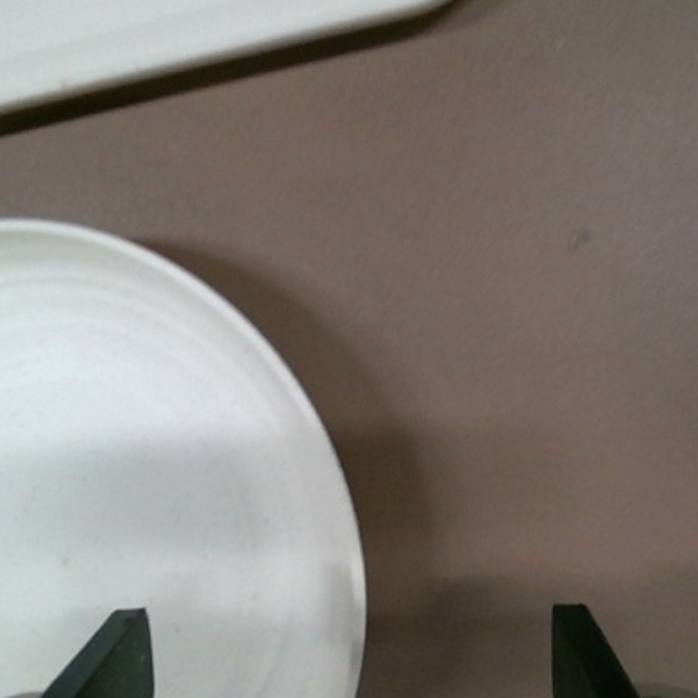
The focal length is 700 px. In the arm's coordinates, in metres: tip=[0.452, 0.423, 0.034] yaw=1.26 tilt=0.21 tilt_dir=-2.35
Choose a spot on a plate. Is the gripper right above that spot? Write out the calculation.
Plate: at (65, 437)
Where the gripper would land: (359, 608)
Gap right in the picture ≈ -0.093 m
Gap up in the picture ≈ 0.040 m
Picture right, in the arm's axes = (cos(yaw), sin(yaw)) = (cos(1.26), sin(1.26)) = (0.306, 0.952)
Picture up, in the arm's axes = (-sin(yaw), cos(yaw)) = (-0.952, 0.306)
Move = gap right * picture right + gap up * picture up = -0.093 * (0.306, 0.952) + 0.040 * (-0.952, 0.306) = (-0.067, -0.076) m
Target = tip + move = (0.452, 0.423) + (-0.067, -0.076) = (0.385, 0.347) m
Distance to move = sqrt((-0.067)^2 + (-0.076)^2) = 0.101 m
Lined up (within 0.02 m)? 0.101 >= 0.02, so no
